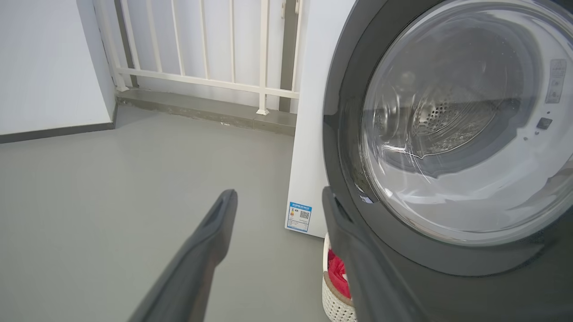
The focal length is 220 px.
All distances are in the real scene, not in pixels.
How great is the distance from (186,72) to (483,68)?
145.9cm

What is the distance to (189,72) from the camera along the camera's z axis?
1407 millimetres

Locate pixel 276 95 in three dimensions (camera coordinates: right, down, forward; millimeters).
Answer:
(-41, -334, 1261)

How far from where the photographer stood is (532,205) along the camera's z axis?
17.88 inches

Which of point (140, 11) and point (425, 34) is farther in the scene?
point (140, 11)

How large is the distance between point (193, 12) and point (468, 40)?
1303 millimetres

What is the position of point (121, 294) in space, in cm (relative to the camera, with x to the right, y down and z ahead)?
(-38.5, 33.3, 51.9)

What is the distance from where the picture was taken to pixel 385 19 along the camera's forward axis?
1.152 ft

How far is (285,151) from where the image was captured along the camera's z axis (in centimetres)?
115.4

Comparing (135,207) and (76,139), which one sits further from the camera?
(76,139)

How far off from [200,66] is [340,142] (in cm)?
120.3

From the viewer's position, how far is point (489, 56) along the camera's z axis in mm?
377

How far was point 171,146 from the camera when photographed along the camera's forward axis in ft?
3.725

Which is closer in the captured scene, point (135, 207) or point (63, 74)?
point (135, 207)

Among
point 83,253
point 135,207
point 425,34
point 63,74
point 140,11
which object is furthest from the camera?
point 140,11

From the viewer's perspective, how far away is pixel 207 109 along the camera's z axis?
138.8 centimetres

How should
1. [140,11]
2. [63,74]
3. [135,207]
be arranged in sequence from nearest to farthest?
[135,207]
[63,74]
[140,11]

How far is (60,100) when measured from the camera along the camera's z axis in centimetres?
106.8

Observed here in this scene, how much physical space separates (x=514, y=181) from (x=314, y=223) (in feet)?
1.542

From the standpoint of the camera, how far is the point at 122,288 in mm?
534

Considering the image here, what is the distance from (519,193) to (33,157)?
1.740 meters

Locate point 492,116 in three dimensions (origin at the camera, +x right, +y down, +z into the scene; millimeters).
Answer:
(412, -78, 429)

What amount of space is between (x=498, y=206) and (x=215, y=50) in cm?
138.6
